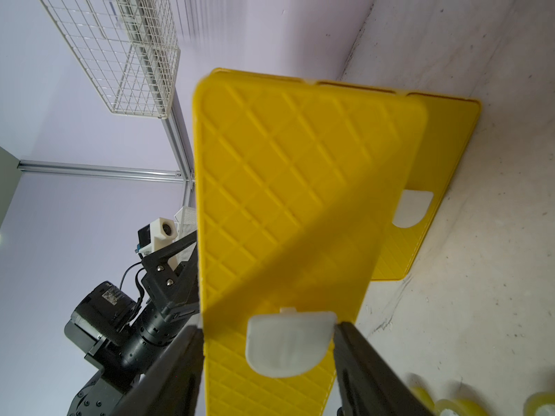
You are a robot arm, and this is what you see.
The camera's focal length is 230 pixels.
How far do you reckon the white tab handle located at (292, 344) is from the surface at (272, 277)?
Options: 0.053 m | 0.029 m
0.029 m
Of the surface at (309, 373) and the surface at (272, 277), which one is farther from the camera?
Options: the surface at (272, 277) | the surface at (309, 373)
the surface at (309, 373)
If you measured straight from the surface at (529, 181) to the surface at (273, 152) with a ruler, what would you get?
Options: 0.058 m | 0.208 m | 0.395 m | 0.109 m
0.208 m
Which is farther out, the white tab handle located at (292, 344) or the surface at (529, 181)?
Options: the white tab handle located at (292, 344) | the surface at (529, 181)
the surface at (529, 181)
